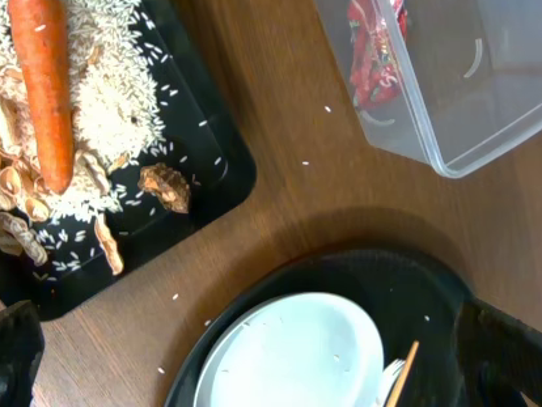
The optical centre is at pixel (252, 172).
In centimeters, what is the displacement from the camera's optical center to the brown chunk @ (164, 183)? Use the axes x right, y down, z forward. (-6.3, 0.8, 30.7)
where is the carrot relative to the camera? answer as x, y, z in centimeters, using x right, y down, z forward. (-12.7, -9.7, 24.9)
